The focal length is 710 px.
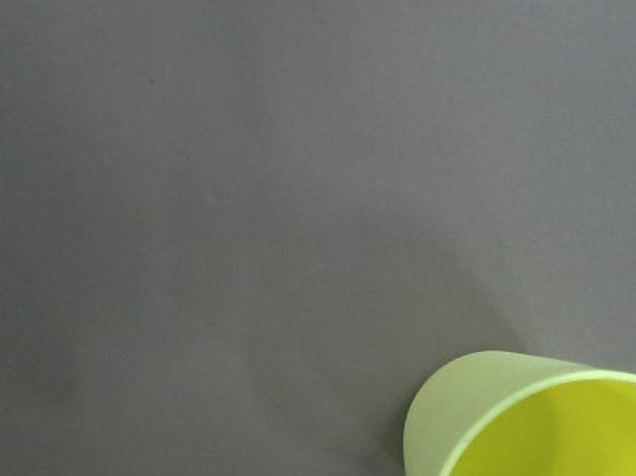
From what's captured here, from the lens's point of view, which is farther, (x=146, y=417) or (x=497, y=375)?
(x=146, y=417)

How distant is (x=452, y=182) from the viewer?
23.1 cm

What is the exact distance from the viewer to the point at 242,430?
0.229 meters

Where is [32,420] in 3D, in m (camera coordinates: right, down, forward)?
(-0.087, 0.056, 0.226)

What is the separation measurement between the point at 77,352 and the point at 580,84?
0.183 m

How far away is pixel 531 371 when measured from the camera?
0.170 m

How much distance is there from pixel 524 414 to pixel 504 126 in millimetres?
94

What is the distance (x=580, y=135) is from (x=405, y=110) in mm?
60

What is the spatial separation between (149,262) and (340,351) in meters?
0.067

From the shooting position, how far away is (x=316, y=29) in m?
0.228

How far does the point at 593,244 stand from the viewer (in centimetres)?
23.4

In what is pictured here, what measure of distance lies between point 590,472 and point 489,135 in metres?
0.110

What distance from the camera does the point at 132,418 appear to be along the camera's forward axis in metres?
0.227

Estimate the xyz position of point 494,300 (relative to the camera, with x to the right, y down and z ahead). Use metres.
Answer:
(0.058, 0.021, 0.233)

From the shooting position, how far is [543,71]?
232mm

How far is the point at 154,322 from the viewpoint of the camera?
227 mm

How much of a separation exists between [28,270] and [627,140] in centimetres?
19.8

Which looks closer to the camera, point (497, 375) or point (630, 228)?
point (497, 375)

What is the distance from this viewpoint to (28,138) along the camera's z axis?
224 mm

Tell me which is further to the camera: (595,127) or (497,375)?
(595,127)

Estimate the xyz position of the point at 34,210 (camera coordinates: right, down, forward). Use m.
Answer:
(-0.086, -0.008, 0.225)
